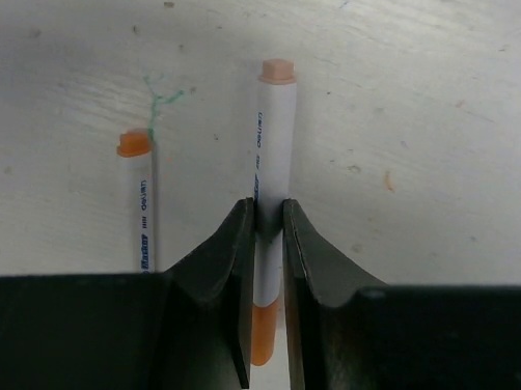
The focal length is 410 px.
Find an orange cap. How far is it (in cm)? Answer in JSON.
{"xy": [135, 143], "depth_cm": 15.7}
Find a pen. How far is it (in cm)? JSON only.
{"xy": [276, 94], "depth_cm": 14.4}
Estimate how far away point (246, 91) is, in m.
0.156
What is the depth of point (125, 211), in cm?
16.6
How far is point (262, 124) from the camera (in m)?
0.142
